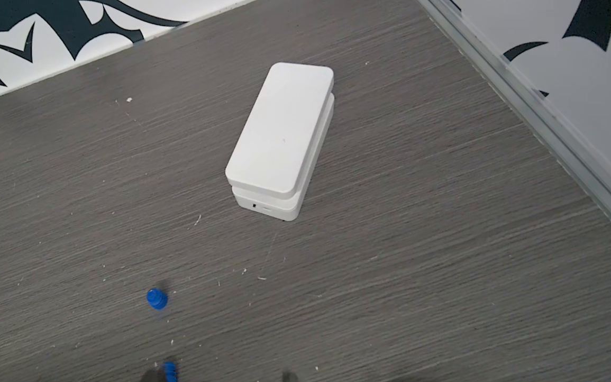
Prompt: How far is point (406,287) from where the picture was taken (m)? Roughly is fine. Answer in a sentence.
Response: The distance from the camera to point (406,287) is 0.32 m.

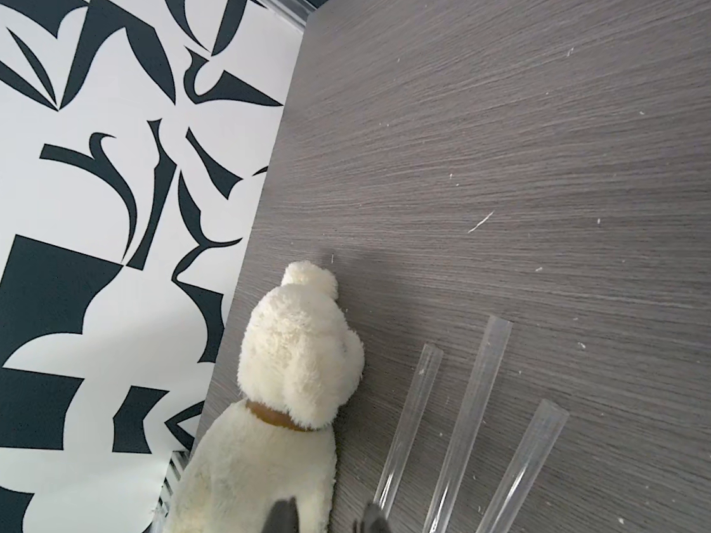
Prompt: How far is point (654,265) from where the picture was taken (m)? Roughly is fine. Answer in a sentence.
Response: The distance from the camera to point (654,265) is 0.24 m.

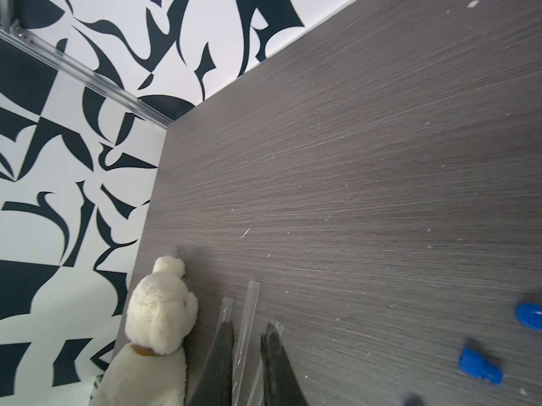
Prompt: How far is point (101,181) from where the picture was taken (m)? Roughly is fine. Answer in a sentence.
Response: The distance from the camera to point (101,181) is 0.62 m.

